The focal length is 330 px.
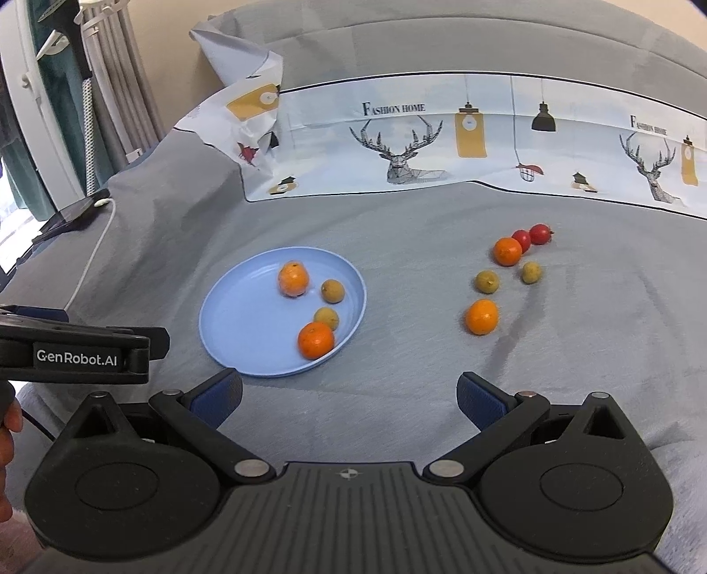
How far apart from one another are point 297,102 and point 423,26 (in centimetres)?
30.9

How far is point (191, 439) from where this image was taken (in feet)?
0.21

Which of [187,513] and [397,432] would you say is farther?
[397,432]

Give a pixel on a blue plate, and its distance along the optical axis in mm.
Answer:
(239, 327), 368 mm

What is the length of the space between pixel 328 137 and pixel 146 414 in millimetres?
675

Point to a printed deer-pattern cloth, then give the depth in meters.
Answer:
[442,141], 0.609 meters

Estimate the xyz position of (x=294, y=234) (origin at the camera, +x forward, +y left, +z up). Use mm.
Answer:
(491, 86, 92)

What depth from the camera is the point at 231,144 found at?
0.54 m

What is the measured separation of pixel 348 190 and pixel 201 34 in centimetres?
53.9

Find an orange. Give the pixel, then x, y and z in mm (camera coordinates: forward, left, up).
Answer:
(482, 317), at (319, -133, -23)

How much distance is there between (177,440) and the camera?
69mm

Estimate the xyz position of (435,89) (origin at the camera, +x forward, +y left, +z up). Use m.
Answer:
(0.548, -0.165, 0.404)

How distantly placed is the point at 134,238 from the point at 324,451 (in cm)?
32.8

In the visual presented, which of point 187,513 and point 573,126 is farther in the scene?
point 573,126

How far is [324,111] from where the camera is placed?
0.61m

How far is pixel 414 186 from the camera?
55.1 cm

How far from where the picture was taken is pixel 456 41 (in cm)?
47.9

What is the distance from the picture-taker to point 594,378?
262 mm

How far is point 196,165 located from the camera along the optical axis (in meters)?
0.46

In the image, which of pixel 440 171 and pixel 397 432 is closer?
pixel 397 432
